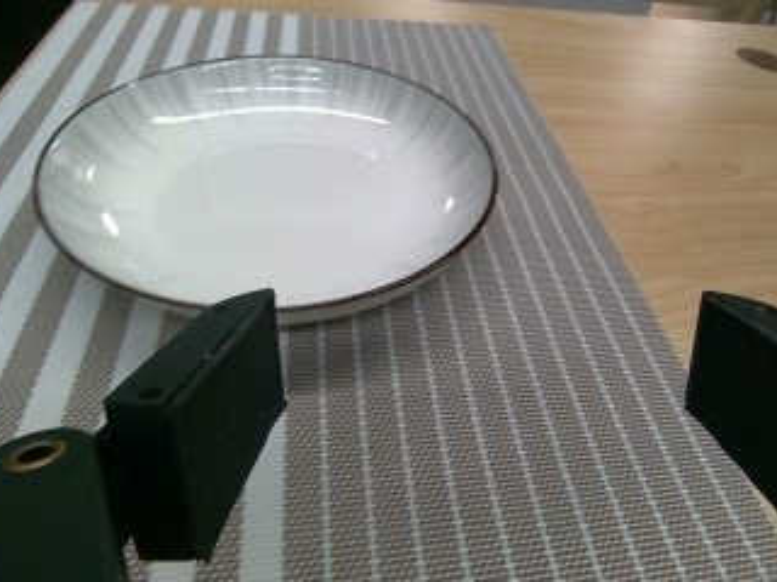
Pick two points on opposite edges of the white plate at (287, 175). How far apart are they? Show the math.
Real span ~ 16.9 cm
Edge pixels: (35, 191), (494, 191)
Apparent span = 494 - 35 = 459 px
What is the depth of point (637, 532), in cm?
16.1
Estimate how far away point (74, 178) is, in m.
0.206
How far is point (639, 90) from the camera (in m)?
0.380
